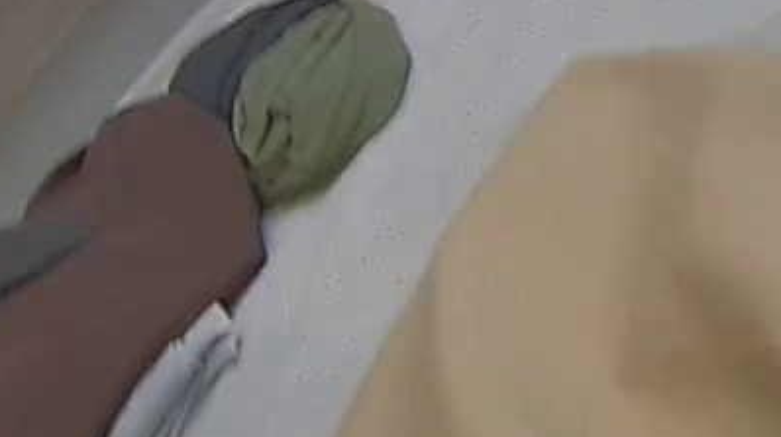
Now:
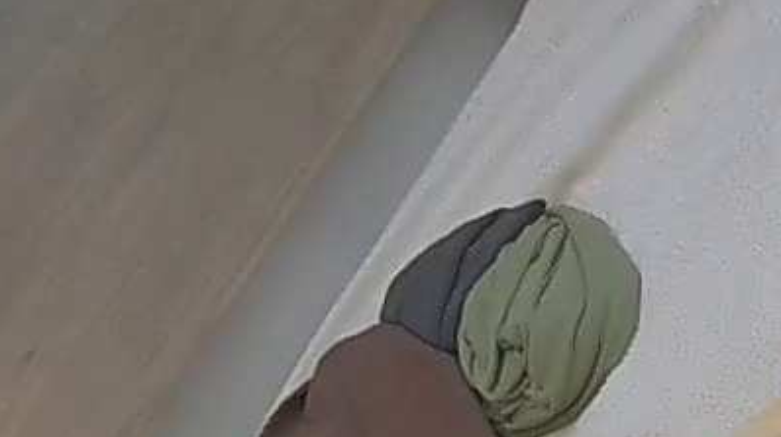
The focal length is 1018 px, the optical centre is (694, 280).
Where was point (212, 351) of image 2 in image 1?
[9, 121]
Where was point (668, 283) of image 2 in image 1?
[434, 68]
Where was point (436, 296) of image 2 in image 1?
[221, 68]
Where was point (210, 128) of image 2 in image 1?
out of view
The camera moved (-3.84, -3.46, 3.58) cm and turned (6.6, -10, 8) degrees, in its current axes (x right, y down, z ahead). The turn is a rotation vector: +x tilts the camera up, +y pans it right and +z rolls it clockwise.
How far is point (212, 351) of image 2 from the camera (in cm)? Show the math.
Same point in image 1: (9, 121)
Lens distortion: too large to triangulate
Estimated depth ≈ 95.1 cm
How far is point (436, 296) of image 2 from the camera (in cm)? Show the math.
Same point in image 1: (221, 68)
Lens distortion: too large to triangulate
Estimated depth ≈ 58.5 cm
